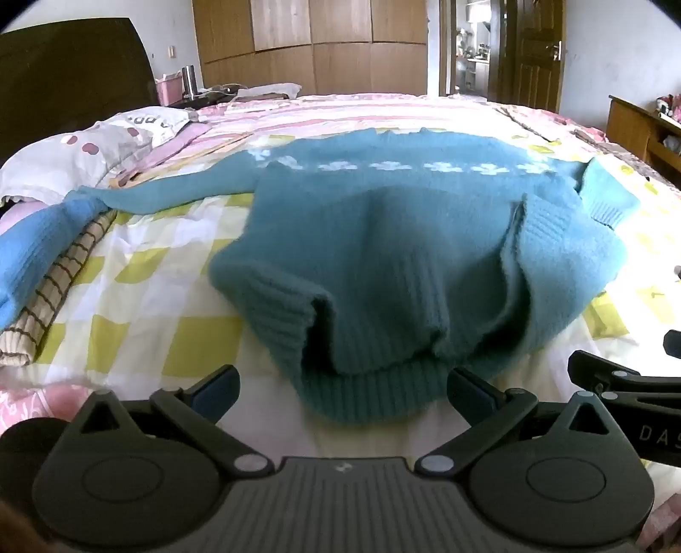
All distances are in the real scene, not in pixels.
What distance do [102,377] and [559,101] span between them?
301.1 centimetres

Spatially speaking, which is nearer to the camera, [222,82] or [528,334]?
[528,334]

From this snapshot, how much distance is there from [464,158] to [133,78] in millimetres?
1400

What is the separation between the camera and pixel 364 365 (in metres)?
0.18

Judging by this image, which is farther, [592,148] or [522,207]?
[592,148]

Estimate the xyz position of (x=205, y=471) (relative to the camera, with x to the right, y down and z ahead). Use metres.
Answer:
(-0.028, 0.036, 0.054)

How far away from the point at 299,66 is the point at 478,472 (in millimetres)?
2502

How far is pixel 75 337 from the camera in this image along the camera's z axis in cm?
22.5

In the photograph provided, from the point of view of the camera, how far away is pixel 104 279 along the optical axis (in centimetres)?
27.2

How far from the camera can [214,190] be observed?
38.3 cm

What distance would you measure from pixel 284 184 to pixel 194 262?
0.14m

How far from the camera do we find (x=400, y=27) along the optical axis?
1.66 m

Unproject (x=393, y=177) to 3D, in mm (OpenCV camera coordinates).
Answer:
(63, -147, 372)

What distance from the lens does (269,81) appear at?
191.7cm

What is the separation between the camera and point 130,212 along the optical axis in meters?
0.37

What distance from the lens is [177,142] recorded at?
2.309ft

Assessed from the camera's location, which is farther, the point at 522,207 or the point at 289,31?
the point at 289,31

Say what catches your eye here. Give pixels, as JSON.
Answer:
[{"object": "teal knitted sweater", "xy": [383, 238]}, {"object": "striped beige garment", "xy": [55, 289]}]
